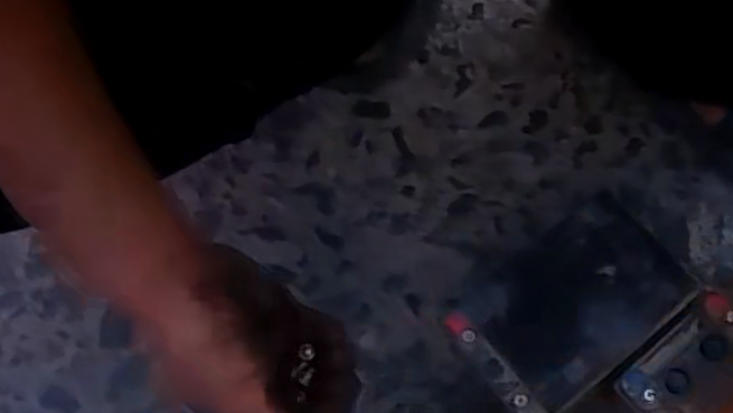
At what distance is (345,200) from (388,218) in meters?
0.04

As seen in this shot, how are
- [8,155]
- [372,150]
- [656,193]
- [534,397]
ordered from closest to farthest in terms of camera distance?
[8,155], [534,397], [656,193], [372,150]

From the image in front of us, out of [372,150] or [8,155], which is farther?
[372,150]

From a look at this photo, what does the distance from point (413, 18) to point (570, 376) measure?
1.173 feet

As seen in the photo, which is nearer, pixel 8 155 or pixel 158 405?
pixel 8 155

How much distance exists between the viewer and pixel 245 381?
15.36 inches

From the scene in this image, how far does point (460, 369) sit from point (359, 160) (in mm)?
199

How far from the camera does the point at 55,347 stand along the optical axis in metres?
0.65

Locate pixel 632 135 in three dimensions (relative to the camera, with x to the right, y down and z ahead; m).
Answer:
(0.225, -0.061, 0.595)

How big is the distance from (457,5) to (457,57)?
56 millimetres

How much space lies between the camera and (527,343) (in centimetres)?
45.9

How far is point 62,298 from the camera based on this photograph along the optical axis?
0.67m

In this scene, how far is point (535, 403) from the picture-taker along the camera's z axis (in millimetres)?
443

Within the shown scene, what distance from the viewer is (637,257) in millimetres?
460

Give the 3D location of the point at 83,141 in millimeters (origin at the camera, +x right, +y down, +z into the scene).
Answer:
(-122, -28, 377)

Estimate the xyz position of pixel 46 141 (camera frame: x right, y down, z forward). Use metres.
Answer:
(-0.132, -0.027, 0.365)

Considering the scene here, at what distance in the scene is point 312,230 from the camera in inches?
24.95

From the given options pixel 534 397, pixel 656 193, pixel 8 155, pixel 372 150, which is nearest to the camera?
pixel 8 155

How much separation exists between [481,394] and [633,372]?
0.14m

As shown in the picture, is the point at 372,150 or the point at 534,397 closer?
the point at 534,397

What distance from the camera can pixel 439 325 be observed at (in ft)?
1.90

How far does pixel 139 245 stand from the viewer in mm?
384

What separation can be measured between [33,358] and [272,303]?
0.978 ft
